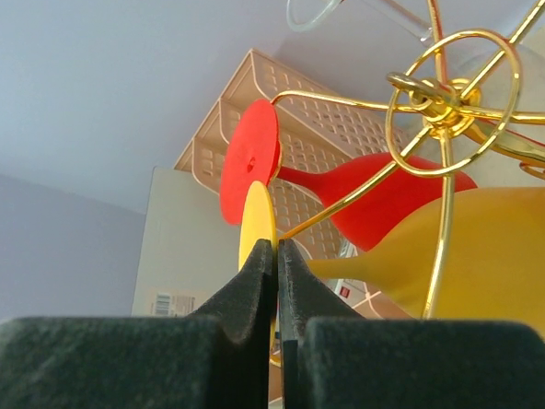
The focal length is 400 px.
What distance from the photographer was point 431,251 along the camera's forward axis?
0.166m

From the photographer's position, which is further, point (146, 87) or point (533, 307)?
point (146, 87)

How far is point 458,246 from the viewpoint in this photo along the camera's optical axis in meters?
0.166

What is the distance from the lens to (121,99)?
58.8 centimetres

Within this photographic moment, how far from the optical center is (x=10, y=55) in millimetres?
518

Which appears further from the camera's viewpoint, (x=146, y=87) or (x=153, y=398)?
(x=146, y=87)

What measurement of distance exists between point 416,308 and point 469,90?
0.285 ft

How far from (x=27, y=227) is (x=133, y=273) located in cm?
21.7

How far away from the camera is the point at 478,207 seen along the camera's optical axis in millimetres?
174

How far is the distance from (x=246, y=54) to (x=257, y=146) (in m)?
0.297

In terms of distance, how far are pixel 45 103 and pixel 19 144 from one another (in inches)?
5.50

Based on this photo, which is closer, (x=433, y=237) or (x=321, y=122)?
(x=433, y=237)

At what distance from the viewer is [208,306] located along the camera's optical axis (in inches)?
3.36

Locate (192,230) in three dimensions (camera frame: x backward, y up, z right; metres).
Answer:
(-0.562, -0.037, -0.111)

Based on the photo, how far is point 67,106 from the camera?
0.601m

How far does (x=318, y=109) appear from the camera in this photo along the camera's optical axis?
1.593ft

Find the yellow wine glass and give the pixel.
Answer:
(508, 255)

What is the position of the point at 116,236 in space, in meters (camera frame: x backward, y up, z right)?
(-0.848, -0.067, -0.329)
